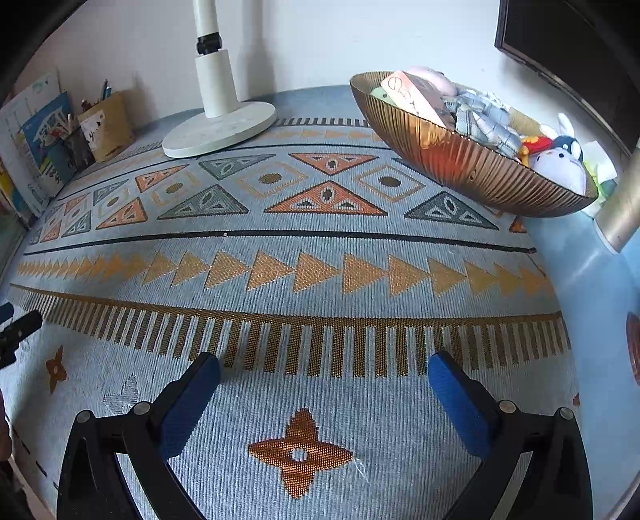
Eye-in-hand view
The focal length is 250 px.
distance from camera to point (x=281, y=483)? 7.9 centimeters
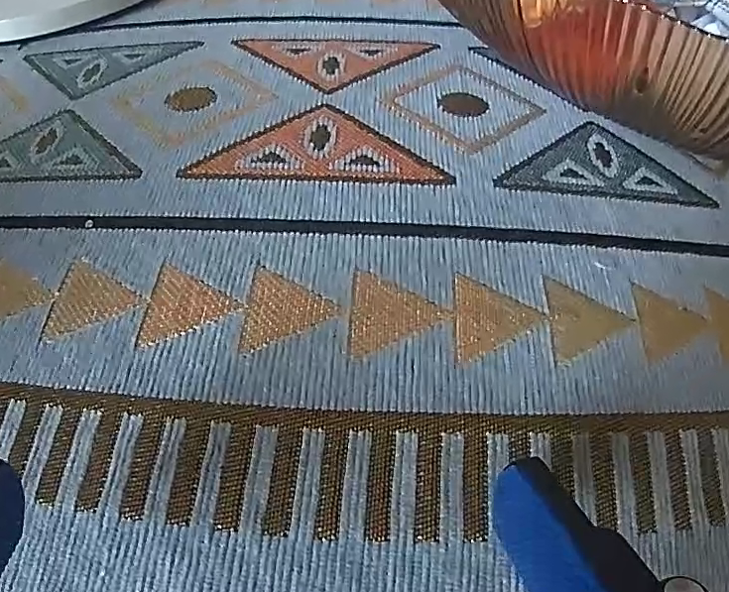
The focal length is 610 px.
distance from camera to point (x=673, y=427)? 13.7 centimeters
